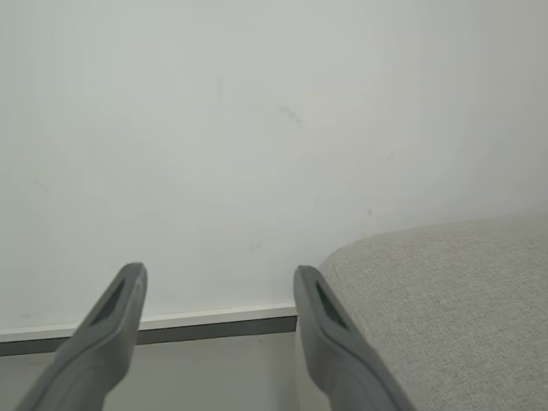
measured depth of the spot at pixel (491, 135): 66.1 centimeters
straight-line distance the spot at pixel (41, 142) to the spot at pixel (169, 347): 46.5 centimeters
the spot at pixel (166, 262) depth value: 68.8 centimeters
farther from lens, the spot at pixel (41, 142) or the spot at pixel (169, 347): the spot at pixel (169, 347)
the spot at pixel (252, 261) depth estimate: 70.7 centimeters
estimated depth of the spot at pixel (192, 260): 69.3 centimeters
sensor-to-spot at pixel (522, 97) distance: 64.0 centimeters
